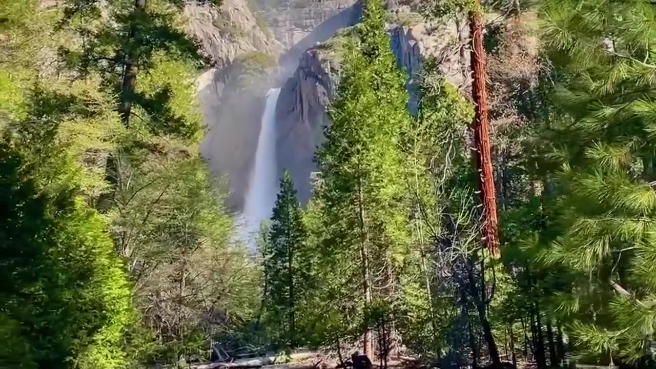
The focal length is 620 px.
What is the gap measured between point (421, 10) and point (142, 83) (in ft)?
25.1

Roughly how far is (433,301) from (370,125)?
4.03 m

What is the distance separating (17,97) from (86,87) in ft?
6.87

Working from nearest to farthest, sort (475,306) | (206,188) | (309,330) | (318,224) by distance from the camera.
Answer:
(475,306) → (309,330) → (206,188) → (318,224)

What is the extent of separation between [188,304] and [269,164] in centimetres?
5027

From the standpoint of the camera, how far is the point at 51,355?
619 cm

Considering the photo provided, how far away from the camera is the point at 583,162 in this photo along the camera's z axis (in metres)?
4.95

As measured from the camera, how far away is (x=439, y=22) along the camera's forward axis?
832 centimetres

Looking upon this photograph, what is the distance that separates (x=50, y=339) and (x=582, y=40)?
18.4 feet

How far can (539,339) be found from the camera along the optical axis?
7332mm

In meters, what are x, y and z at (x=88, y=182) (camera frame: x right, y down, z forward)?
(-3.11, -0.03, 8.05)

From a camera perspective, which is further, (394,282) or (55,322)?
(394,282)

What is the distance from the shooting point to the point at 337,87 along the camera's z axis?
42.2 ft

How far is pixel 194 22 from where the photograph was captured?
68.6 m

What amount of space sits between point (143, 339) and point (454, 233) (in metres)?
5.06

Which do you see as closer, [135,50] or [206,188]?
[135,50]

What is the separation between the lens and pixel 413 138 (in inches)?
344

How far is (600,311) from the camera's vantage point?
15.6 ft

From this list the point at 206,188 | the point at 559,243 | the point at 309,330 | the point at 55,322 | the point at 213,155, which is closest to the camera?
the point at 559,243

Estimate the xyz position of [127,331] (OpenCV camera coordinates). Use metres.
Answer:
(-2.86, 2.10, 8.84)

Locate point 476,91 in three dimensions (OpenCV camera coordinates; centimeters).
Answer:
(202, -126, 841)

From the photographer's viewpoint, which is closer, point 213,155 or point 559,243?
point 559,243

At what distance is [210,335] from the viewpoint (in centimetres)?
1575
